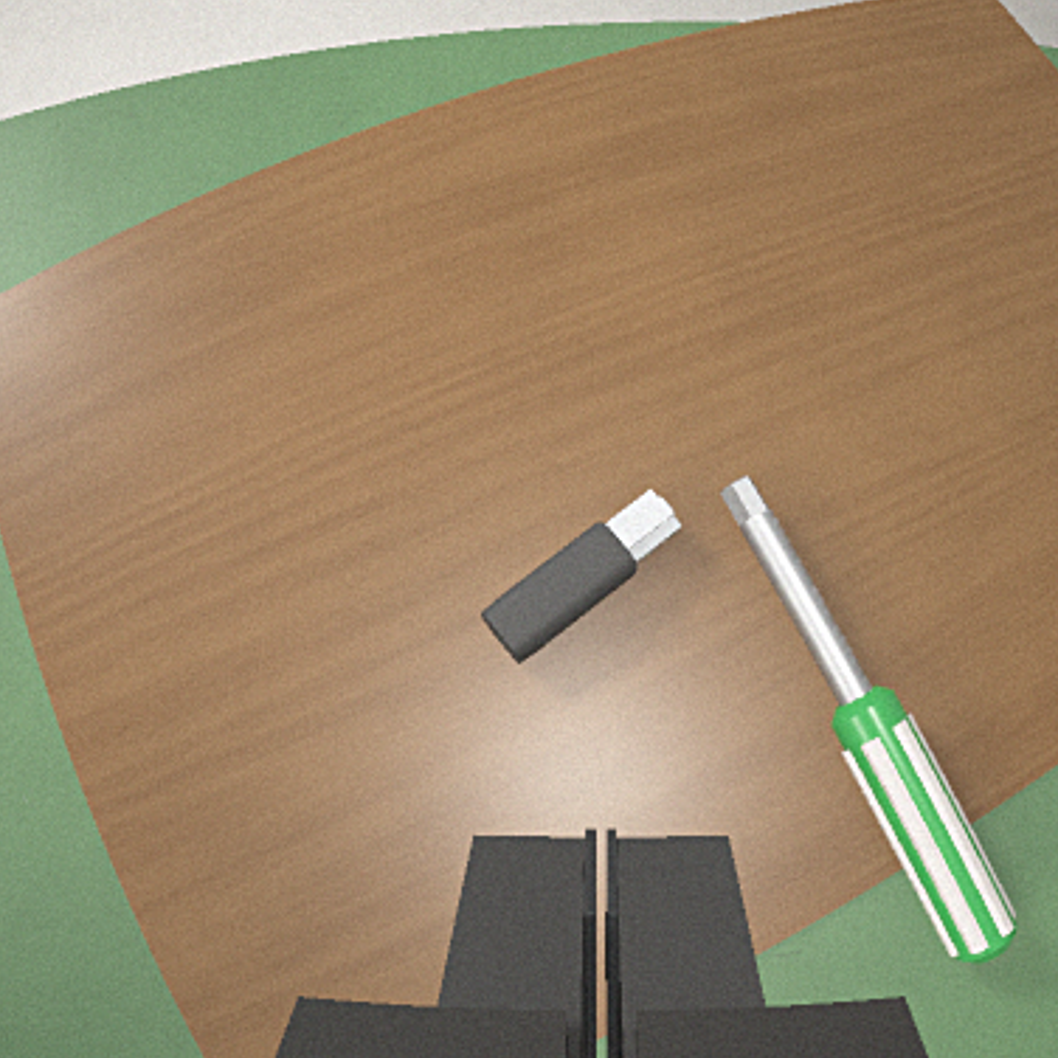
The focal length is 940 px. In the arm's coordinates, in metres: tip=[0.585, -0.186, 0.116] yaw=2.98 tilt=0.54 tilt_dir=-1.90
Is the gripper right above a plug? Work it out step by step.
Plug: at (578, 578)
Going straight down, the gripper lands at: (553, 850)
Gap right in the image: about 0.005 m
Gap up in the image: about 0.064 m
Image right, in the arm's axes = (cos(yaw), sin(yaw)) = (cos(2.98), sin(2.98)) = (-0.987, 0.161)
Image up, in the arm's axes = (-sin(yaw), cos(yaw)) = (-0.161, -0.987)
Move = gap right * image right + gap up * image up = 0.005 * (-0.987, 0.161) + 0.064 * (-0.161, -0.987) = (-0.015, -0.062) m
Goal = tip + move = (0.585, -0.186) + (-0.015, -0.062) = (0.570, -0.248) m
Length of the move = sqrt((-0.015)^2 + (-0.062)^2) = 0.064 m
Lined up (within 0.02 m)? 0.064 >= 0.02, so no
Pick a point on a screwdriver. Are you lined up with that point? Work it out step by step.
Screwdriver: at (887, 758)
Going straight down, the gripper lands at: (553, 850)
Gap right in the image: about 0.077 m
Gap up in the image: about 0.021 m
Image right, in the arm's axes = (cos(yaw), sin(yaw)) = (cos(2.98), sin(2.98)) = (-0.987, 0.161)
Image up, in the arm's axes = (-sin(yaw), cos(yaw)) = (-0.161, -0.987)
Move = gap right * image right + gap up * image up = 0.077 * (-0.987, 0.161) + 0.021 * (-0.161, -0.987) = (-0.079, -0.008) m
Goal = tip + move = (0.585, -0.186) + (-0.079, -0.008) = (0.506, -0.194) m
Length of the move = sqrt((-0.079)^2 + (-0.008)^2) = 0.079 m
Lined up (within 0.02 m)? 0.079 >= 0.02, so no
